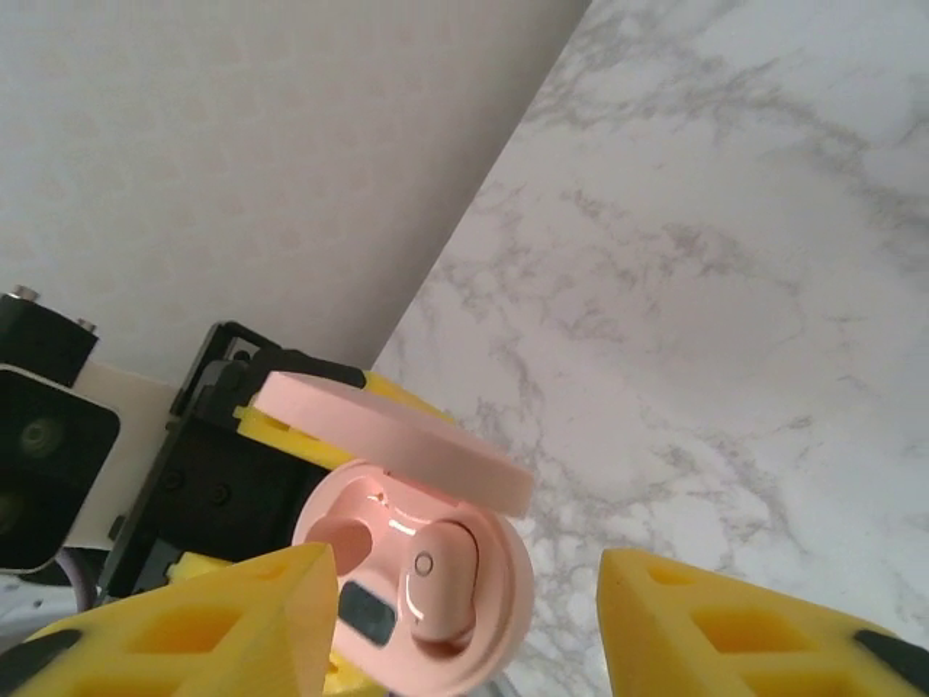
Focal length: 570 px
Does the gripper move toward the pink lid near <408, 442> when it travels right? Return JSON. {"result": false}
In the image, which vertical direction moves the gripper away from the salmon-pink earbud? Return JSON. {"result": "up"}
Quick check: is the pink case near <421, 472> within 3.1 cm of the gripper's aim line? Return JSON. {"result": true}
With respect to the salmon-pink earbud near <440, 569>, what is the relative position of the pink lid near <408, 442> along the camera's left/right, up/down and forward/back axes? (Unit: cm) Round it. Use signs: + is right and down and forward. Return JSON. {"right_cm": 0, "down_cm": -3, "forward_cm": -2}
